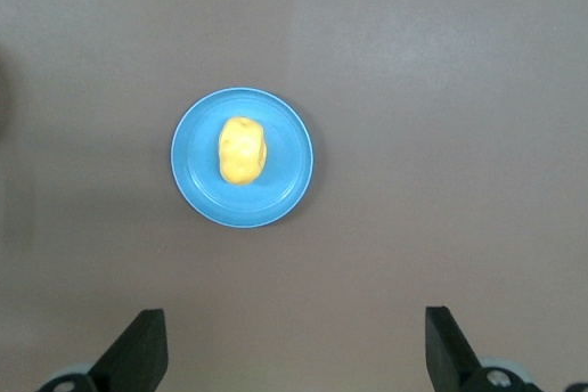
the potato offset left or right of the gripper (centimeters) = left by 9.6
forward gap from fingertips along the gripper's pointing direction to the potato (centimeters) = 42.3
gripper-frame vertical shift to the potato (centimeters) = up by 1.6
